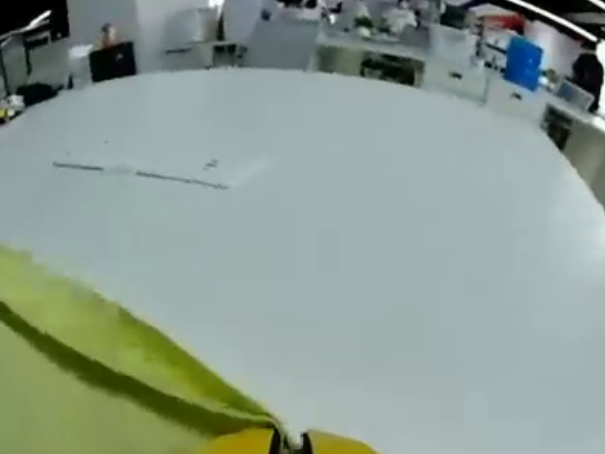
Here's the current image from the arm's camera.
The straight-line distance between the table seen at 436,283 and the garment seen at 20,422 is two hundred fifty-one millimetres.
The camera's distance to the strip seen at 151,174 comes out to three hundred five millimetres.
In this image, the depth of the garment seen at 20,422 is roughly ninety-two millimetres.
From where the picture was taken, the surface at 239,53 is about three thousand two hundred forty-nine millimetres away.
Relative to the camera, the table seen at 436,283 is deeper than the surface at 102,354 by sixty-six millimetres.
